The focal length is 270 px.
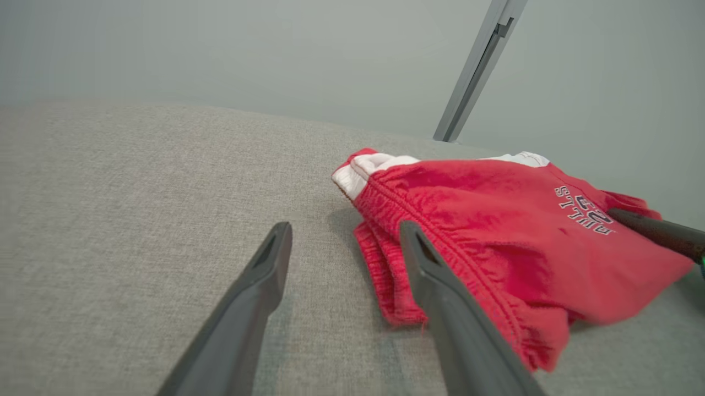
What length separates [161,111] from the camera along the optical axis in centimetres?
26.3

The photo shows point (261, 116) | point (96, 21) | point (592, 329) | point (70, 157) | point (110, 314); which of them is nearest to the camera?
point (110, 314)

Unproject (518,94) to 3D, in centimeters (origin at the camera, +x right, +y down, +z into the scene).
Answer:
(36.8, -26.0, 59.3)

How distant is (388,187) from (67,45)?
0.684 m

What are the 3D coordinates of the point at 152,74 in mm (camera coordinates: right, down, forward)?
(-384, -263, 502)

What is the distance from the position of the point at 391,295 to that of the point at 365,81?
20.10 inches

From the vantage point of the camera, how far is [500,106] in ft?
2.012

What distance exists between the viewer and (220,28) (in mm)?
464

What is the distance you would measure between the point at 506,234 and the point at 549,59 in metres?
0.619

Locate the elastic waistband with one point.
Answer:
(397, 219)

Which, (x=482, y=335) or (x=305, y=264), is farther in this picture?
(x=305, y=264)

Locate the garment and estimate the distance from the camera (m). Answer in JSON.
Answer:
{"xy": [496, 231], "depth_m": 0.138}

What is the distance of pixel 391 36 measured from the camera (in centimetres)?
49.6

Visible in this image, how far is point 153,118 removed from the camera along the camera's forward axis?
0.250m

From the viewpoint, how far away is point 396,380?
0.394 feet

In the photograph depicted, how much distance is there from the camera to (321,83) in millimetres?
542

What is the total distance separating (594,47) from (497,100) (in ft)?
0.671

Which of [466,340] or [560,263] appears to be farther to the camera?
[560,263]

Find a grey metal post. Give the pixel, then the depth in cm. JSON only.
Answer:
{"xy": [473, 71], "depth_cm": 55.4}

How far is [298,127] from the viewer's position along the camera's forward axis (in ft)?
0.954
